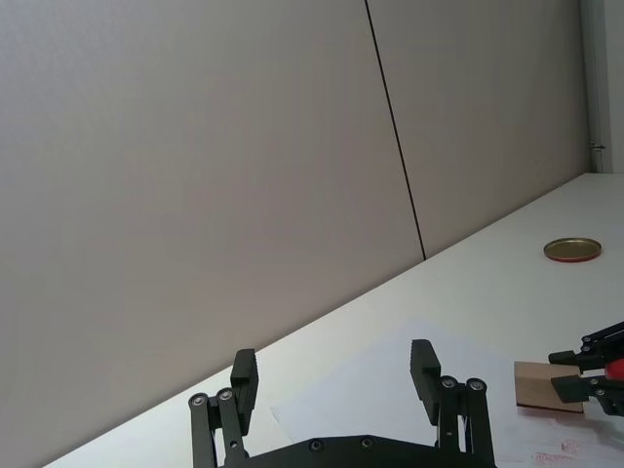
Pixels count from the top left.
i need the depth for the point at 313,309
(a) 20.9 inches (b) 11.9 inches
a
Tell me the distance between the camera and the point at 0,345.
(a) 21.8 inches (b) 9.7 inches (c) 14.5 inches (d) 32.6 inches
c
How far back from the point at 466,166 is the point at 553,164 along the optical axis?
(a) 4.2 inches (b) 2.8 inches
a
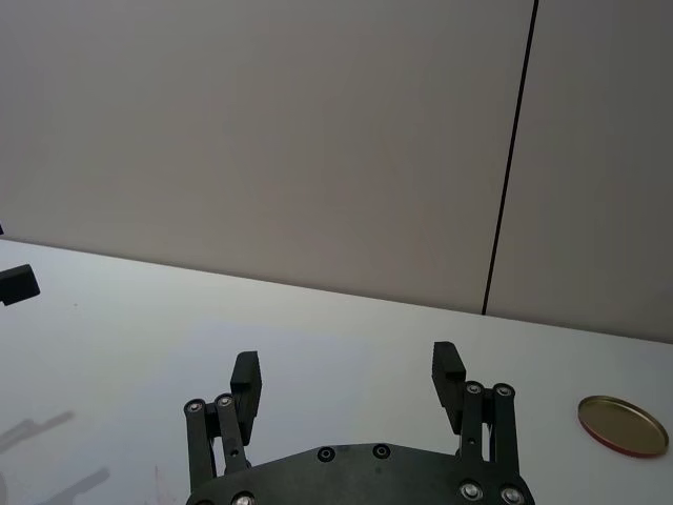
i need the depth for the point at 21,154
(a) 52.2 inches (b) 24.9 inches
b
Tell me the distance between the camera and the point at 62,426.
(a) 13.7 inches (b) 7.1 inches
a
